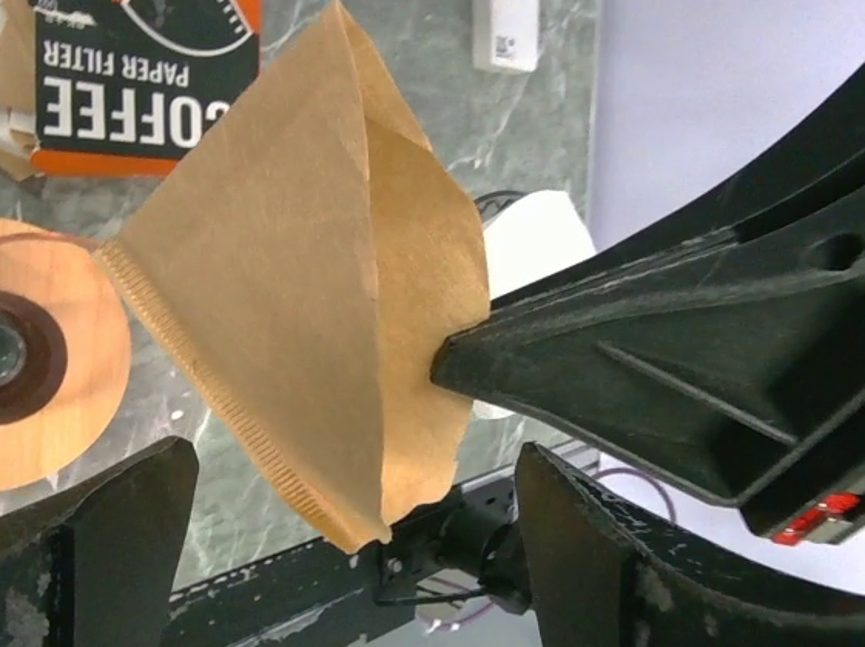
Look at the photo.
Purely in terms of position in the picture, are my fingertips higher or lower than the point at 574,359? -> Lower.
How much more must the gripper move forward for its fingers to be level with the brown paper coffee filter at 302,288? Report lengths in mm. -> 15 mm.
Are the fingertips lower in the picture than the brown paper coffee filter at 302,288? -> Yes.
